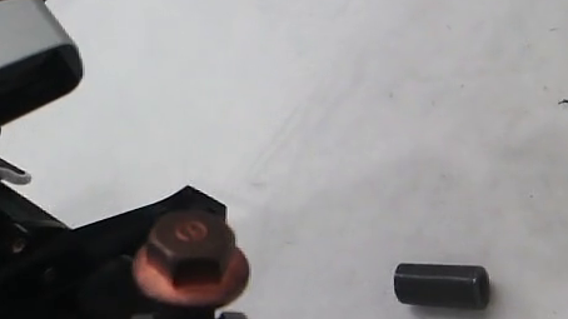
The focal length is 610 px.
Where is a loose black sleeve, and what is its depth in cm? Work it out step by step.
Position in the image: (441, 283)
Endpoints: (440, 307), (442, 265)
Span in pixels = sqrt((442 - 440)^2 + (307 - 265)^2) = 42 px
Physical span: about 1.7 cm
Distance from the camera = focal length * physical span / span in pixels = 610 * 1.7 / 42 = 24.7 cm
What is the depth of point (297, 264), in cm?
31.4
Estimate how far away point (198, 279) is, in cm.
9.9
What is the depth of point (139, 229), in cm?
15.5
